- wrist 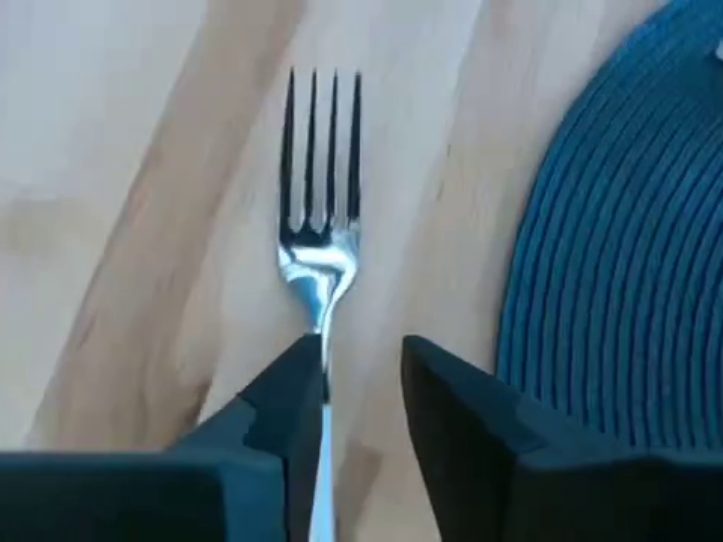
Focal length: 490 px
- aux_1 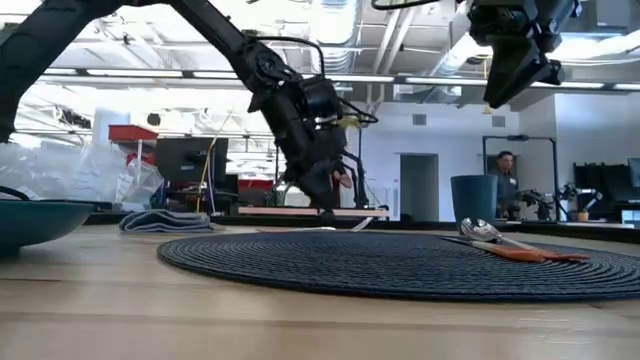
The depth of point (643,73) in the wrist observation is 18.2 centimetres.
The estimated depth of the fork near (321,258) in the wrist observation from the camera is 15.2 centimetres.
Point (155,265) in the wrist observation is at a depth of 14.6 centimetres.
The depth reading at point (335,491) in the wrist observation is 14.5 centimetres.
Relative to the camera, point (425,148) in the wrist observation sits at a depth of 16.6 centimetres.
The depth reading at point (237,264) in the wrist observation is 15.0 centimetres.
